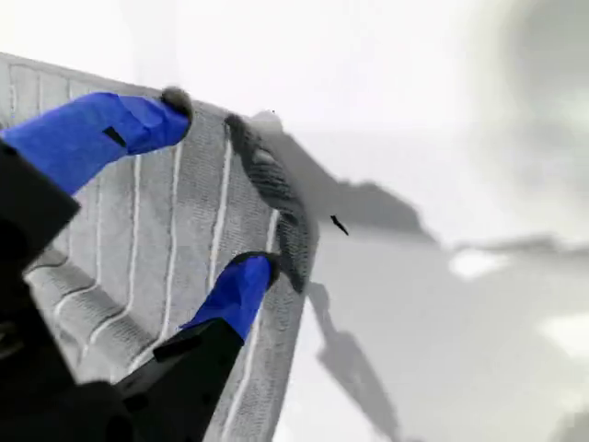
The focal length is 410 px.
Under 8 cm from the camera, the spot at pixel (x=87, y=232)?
No

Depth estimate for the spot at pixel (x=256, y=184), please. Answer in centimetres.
14.8 cm from the camera.

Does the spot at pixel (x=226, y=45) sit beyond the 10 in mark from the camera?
No

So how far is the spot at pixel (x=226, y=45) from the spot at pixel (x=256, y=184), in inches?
Estimated: 2.1 in.

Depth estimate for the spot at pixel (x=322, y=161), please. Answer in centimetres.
Around 14.6 cm.

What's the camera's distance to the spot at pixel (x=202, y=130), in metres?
Roughly 0.161 m from the viewpoint.

